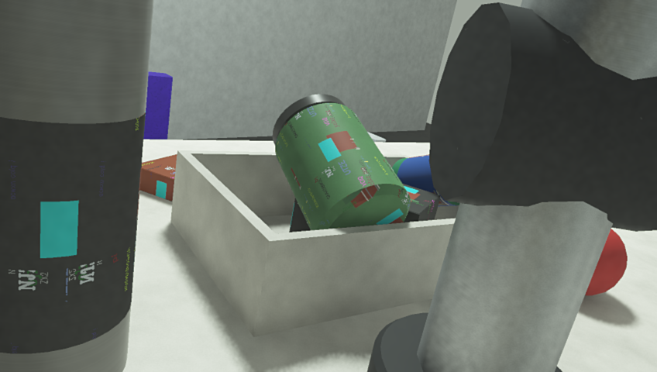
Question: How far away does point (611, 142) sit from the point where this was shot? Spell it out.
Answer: twenty-one centimetres

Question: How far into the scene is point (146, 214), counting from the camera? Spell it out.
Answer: fifty centimetres

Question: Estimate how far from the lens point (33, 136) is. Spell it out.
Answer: twenty-one centimetres

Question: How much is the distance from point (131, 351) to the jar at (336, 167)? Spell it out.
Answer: nineteen centimetres

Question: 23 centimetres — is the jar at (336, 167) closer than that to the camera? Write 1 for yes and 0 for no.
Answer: 0

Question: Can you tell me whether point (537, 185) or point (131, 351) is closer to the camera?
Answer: point (537, 185)

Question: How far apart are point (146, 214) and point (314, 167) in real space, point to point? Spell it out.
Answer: twenty-one centimetres

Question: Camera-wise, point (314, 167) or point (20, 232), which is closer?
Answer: point (20, 232)

